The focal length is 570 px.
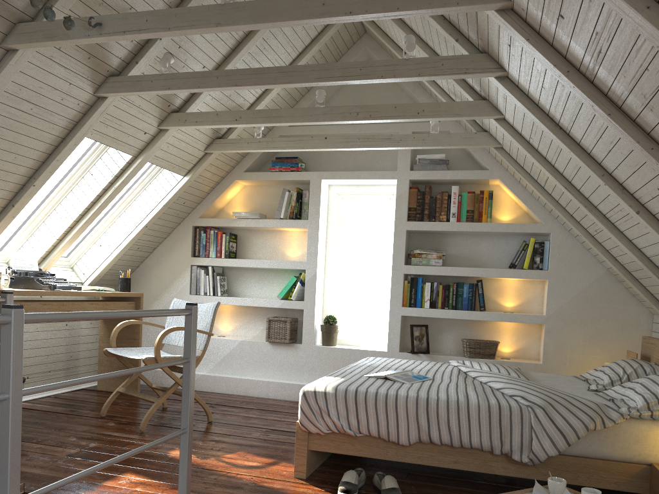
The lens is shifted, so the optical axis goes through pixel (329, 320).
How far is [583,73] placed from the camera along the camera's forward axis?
1851 mm

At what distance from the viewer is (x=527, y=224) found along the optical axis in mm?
4074

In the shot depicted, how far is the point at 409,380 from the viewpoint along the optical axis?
9.25 ft

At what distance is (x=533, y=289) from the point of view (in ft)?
14.0

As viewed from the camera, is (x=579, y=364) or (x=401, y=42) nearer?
(x=401, y=42)

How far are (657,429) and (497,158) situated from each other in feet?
7.83

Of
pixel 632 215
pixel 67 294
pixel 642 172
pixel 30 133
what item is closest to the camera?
pixel 642 172

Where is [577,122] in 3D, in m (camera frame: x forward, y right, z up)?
(2.23, 0.98, 0.78)

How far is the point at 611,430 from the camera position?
2.31 m

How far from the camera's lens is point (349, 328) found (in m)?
4.84

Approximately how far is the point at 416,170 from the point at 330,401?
93.9 inches

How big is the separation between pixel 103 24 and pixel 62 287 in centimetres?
182

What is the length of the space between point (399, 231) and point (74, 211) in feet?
7.59

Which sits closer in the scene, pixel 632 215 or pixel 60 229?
pixel 632 215

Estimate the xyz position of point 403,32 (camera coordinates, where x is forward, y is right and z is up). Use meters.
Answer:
(3.22, 0.42, 1.64)

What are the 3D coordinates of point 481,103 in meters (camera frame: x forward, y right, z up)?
(3.05, 0.82, 1.17)

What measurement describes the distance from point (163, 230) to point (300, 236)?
3.75ft

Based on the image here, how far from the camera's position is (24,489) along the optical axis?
2360 millimetres

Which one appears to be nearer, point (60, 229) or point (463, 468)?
point (463, 468)

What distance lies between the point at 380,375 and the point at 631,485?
3.92ft

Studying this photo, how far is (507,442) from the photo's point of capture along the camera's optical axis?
2349 millimetres

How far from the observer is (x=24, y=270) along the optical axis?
3.67m

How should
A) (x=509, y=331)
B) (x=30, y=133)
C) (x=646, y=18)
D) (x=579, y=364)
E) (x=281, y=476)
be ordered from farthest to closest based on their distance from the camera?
(x=509, y=331) → (x=579, y=364) → (x=30, y=133) → (x=281, y=476) → (x=646, y=18)
